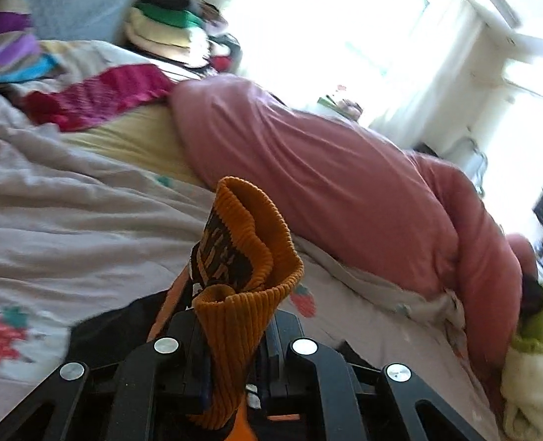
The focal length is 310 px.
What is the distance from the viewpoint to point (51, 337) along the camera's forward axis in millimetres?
227

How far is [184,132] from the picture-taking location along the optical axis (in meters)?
0.650

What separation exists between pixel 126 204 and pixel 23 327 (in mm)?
241

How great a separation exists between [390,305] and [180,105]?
693mm

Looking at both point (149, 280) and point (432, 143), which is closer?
point (149, 280)

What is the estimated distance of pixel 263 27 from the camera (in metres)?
2.324

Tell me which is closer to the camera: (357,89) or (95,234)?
(95,234)

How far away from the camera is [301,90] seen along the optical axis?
107.70 inches

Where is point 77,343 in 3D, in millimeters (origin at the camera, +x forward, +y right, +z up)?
(239, -187, -124)

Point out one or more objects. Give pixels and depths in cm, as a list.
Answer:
- orange cuff (234, 335): 7.6 cm

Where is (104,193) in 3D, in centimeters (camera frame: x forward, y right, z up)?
(39.3, -24.0, 3.8)

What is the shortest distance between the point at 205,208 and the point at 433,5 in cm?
333.1

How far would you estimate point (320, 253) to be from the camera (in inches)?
24.23

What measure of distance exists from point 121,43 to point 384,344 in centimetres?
186.0

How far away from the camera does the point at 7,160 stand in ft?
0.999

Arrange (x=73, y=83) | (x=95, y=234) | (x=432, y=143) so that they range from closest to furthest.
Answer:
(x=95, y=234) → (x=73, y=83) → (x=432, y=143)

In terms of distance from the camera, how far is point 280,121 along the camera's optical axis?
0.636 metres

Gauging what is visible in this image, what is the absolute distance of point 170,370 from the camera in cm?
7.1
